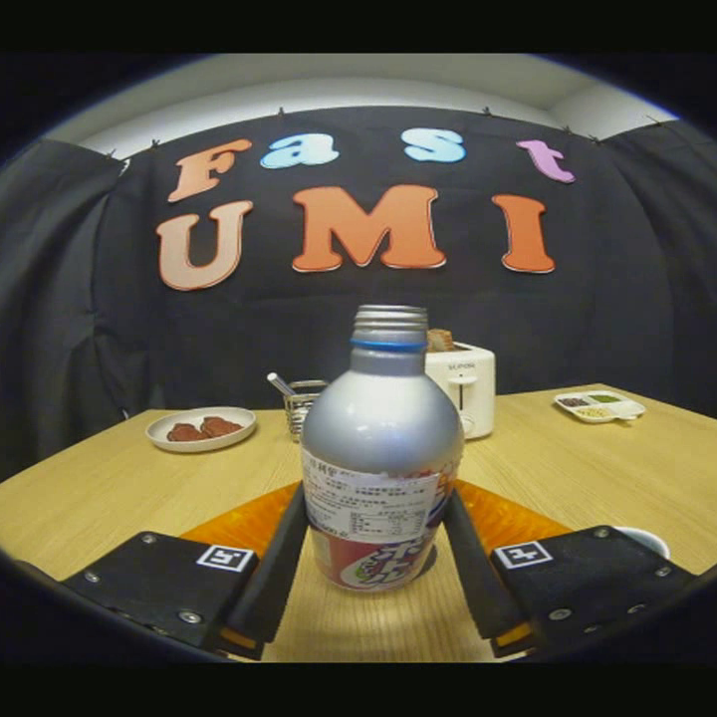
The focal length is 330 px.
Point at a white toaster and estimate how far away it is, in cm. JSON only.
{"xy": [460, 369], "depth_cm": 45.0}
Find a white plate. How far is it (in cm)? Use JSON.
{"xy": [234, 414], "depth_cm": 62.3}
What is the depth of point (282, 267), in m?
0.757
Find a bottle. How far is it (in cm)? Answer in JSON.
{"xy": [380, 441], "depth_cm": 10.0}
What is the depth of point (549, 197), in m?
0.644
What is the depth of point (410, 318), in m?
0.106
